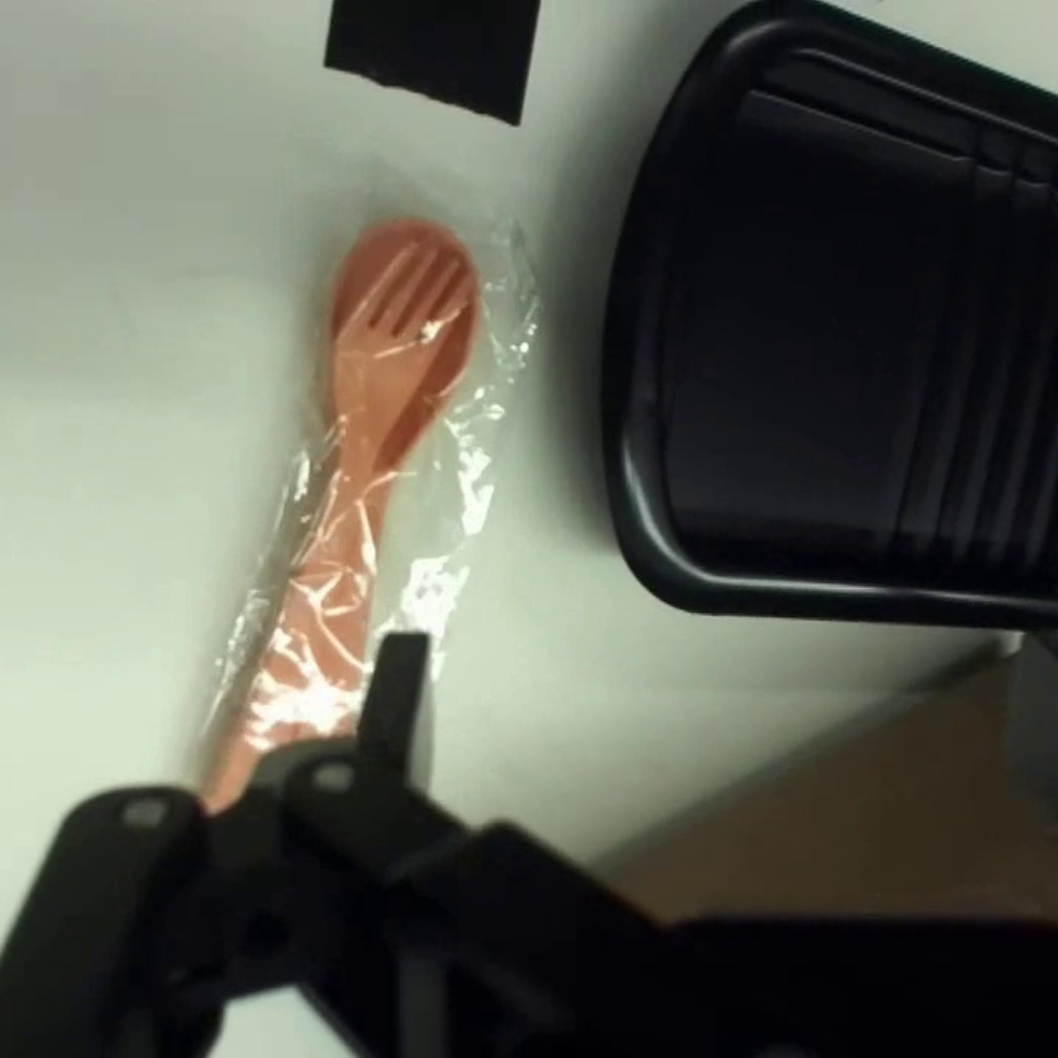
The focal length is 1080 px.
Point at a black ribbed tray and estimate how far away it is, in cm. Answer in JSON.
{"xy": [939, 321], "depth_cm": 33.1}
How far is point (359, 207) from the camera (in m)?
0.254
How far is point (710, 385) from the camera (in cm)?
30.1
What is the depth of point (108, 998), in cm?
8.4
